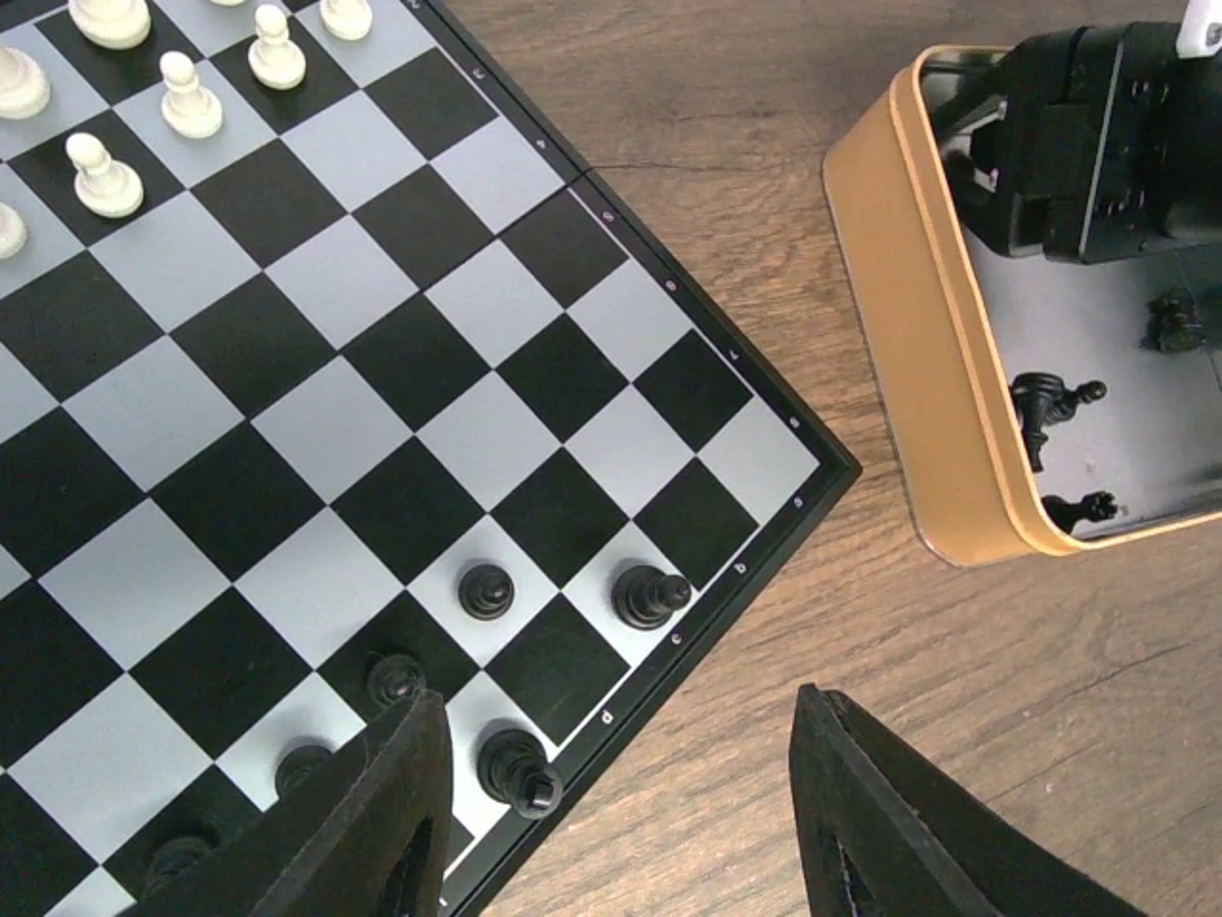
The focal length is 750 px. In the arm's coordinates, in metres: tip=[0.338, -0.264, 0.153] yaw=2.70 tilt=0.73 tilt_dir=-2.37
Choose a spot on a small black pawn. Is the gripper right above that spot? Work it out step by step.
Small black pawn: at (646, 597)
Going straight down, the gripper lands at: (490, 690)
Error right in the image ≈ 0.041 m
Error up in the image ≈ 0.025 m
Image right, in the arm's axes = (cos(yaw), sin(yaw)) = (cos(2.70), sin(2.70)) = (-0.904, 0.427)
Image up, in the arm's axes = (-sin(yaw), cos(yaw)) = (-0.427, -0.904)
Move = error right * image right + error up * image up = 0.041 * (-0.904, 0.427) + 0.025 * (-0.427, -0.904) = (-0.048, -0.005) m
New position = tip + move = (0.338, -0.264) + (-0.048, -0.005) = (0.290, -0.269) m
Length of the move = sqrt((-0.048)^2 + (-0.005)^2) = 0.048 m
Lined up (within 0.02 m)? 0.048 >= 0.02, so no
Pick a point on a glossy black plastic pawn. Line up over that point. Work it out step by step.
Glossy black plastic pawn: at (485, 591)
Going straight down, the gripper lands at: (490, 690)
Error right in the image ≈ -0.003 m
Error up in the image ≈ 0.026 m
Image right, in the arm's axes = (cos(yaw), sin(yaw)) = (cos(2.70), sin(2.70)) = (-0.904, 0.427)
Image up, in the arm's axes = (-sin(yaw), cos(yaw)) = (-0.427, -0.904)
Move = error right * image right + error up * image up = -0.003 * (-0.904, 0.427) + 0.026 * (-0.427, -0.904) = (-0.008, -0.025) m
New position = tip + move = (0.338, -0.264) + (-0.008, -0.025) = (0.330, -0.289) m
Length of the move = sqrt((-0.008)^2 + (-0.025)^2) = 0.026 m
Lined up to begin with (within 0.02 m)? 0.026 >= 0.02, so no
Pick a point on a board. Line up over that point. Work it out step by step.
Board: at (379, 352)
Going straight down, the gripper lands at: (490, 690)
Error right in the image ≈ -0.036 m
Error up in the image ≈ 0.097 m
Image right, in the arm's axes = (cos(yaw), sin(yaw)) = (cos(2.70), sin(2.70)) = (-0.904, 0.427)
Image up, in the arm's axes = (-sin(yaw), cos(yaw)) = (-0.427, -0.904)
Move = error right * image right + error up * image up = -0.036 * (-0.904, 0.427) + 0.097 * (-0.427, -0.904) = (-0.009, -0.103) m
New position = tip + move = (0.338, -0.264) + (-0.009, -0.103) = (0.329, -0.367) m
Length of the move = sqrt((-0.009)^2 + (-0.103)^2) = 0.103 m
Lined up to begin with (within 0.02 m)? 0.103 >= 0.02, so no
